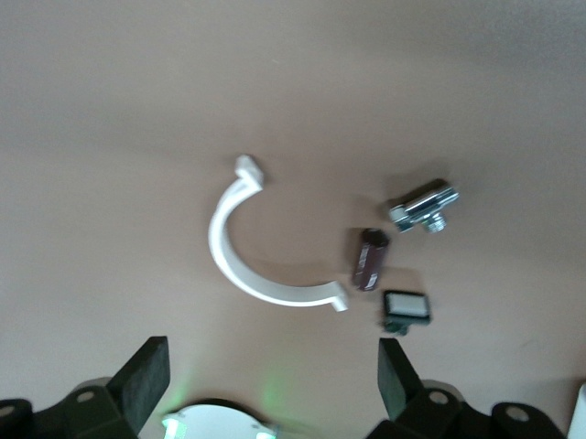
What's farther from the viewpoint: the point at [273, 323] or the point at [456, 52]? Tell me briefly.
Looks like the point at [273, 323].

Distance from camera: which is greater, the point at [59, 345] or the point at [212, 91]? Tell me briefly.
I'd go with the point at [59, 345].

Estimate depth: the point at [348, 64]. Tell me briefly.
Maybe 26.7 cm.

